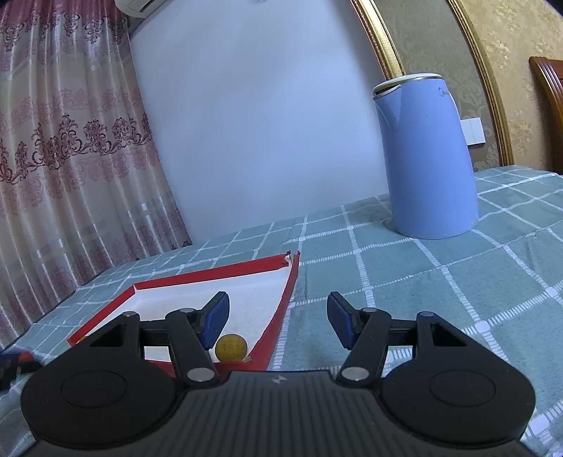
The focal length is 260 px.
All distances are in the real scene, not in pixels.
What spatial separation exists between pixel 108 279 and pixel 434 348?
82.4 cm

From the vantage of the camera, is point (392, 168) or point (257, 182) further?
point (257, 182)

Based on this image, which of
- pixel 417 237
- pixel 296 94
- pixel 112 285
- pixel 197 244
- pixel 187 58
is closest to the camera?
pixel 417 237

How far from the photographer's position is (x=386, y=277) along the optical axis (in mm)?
280

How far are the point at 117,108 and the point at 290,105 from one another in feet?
3.175

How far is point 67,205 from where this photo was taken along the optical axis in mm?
920

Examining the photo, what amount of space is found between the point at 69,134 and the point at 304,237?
1160 mm

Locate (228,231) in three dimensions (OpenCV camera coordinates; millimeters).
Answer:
(-253, -11, 1340)

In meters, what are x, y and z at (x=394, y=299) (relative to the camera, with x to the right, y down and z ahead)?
(0.115, 0.066, 0.239)

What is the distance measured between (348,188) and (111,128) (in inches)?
49.17

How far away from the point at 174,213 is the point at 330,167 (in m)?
0.917

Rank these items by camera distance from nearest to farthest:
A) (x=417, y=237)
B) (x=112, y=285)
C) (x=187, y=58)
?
(x=417, y=237), (x=112, y=285), (x=187, y=58)

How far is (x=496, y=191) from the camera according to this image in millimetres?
384

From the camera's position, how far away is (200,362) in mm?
61

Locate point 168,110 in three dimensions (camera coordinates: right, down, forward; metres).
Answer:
(-0.586, -0.659, 1.211)

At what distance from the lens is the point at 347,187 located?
1.026 m

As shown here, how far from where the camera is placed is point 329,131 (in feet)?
3.174

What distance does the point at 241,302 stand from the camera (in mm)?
327

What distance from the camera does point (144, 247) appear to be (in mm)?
1277

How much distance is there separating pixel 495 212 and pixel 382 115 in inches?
9.44

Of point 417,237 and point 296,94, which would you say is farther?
point 296,94

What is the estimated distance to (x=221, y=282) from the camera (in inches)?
14.89

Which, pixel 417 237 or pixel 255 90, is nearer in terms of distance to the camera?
pixel 417 237
